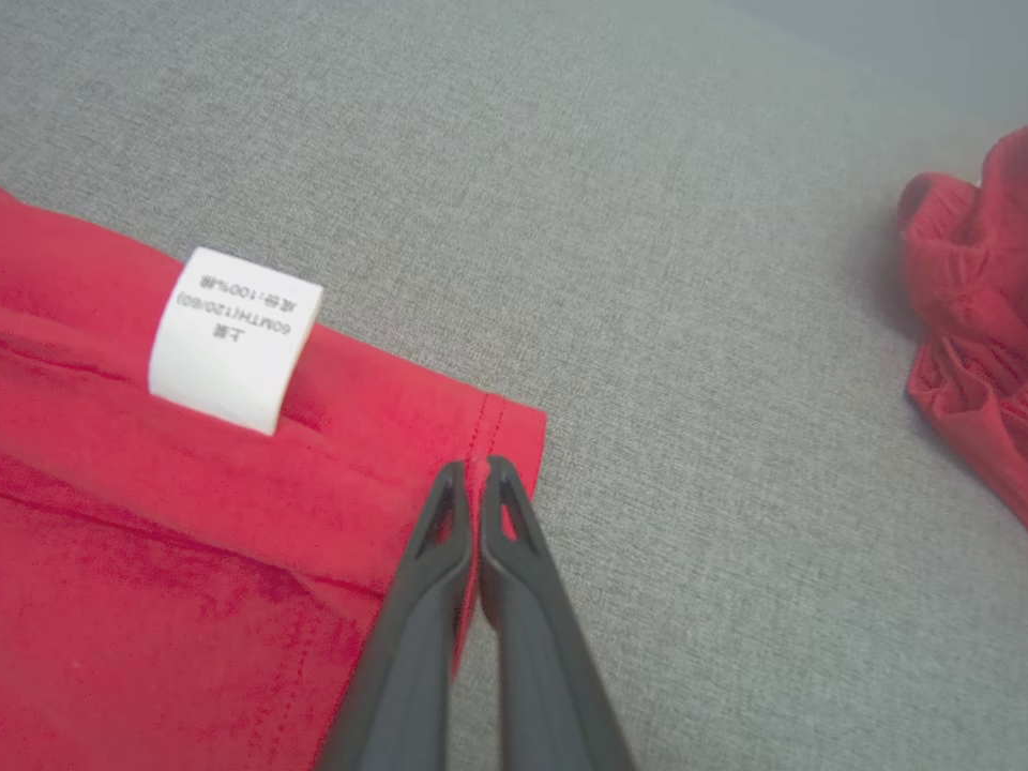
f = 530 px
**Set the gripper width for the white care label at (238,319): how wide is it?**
Around 2.5cm across.

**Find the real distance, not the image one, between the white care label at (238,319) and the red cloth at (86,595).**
Around 7.4cm.

